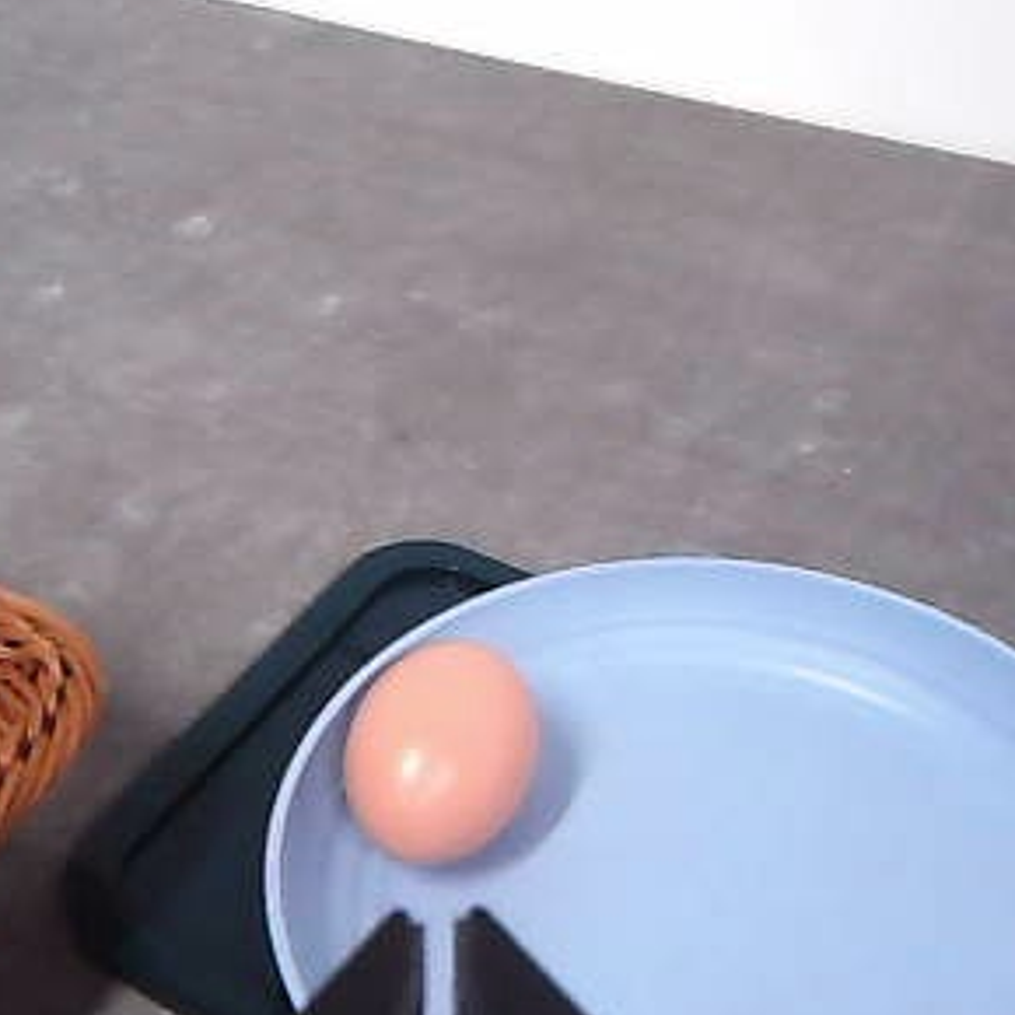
1. Does the width of the egg exceed 9 cm? Write 1 for yes and 0 for no.
0
2. I'd like the distance from the camera to the egg. Answer in cm. Round it.
35 cm
